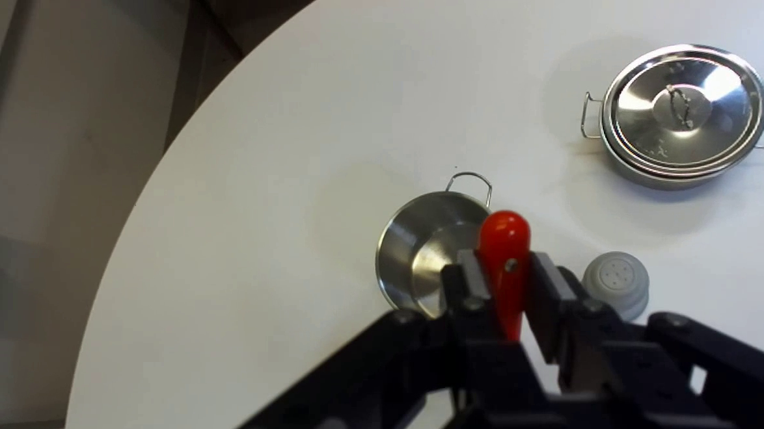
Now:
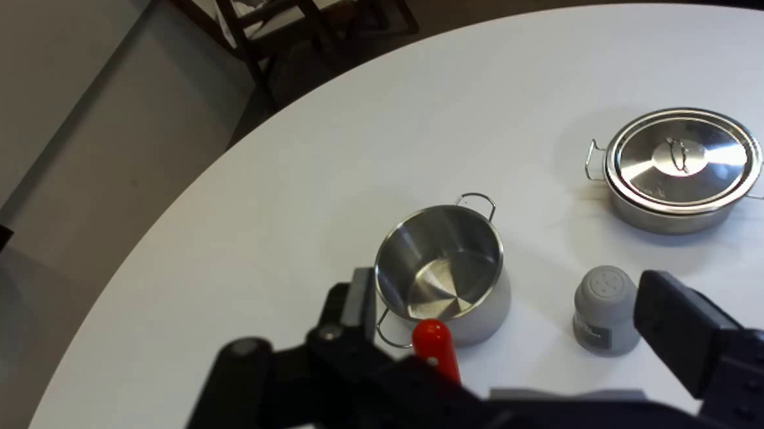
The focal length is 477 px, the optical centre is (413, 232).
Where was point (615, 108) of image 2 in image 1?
[605, 40]
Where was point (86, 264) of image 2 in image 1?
[64, 232]
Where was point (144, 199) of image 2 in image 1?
[104, 154]
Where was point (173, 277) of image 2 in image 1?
[163, 275]
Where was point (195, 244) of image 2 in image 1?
[177, 237]
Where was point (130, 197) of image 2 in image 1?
[89, 154]
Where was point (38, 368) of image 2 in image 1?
[49, 342]
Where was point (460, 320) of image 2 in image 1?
hidden
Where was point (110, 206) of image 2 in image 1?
[70, 168]
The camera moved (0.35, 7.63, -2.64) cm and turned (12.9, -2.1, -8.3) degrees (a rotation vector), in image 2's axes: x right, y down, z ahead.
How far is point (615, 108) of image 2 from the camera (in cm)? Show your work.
In image 1: (605, 40)
Lens distortion: small
Corrected for the turn = (605, 40) rotated by (-12.9, 2.1, 8.3) degrees = (632, 183)
Shift in y = 183 - 108 = 75 px
Pixels from centre = 183 - 232 = -49 px
Depth = (focal length · move down - pixels from centre · move ahead) / shift = (477 · 7.63 - (-49) · (-2.64)) / 75 = (3639.51 - 129.36) / 75 = 3510.15 / 75 = 46.8 cm
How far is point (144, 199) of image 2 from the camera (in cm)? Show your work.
In image 1: (104, 154)
Lens distortion: small
Corrected for the turn = (104, 154) rotated by (-12.9, 2.1, 8.3) degrees = (140, 222)
Shift in y = 222 - 199 = 23 px
Pixels from centre = 222 - 232 = -10 px
Depth = (focal length · move down - pixels from centre · move ahead) / shift = (477 · 7.63 - (-10) · (-2.64)) / 23 = (3639.51 - 26.4) / 23 = 3613.11 / 23 = 157.1 cm
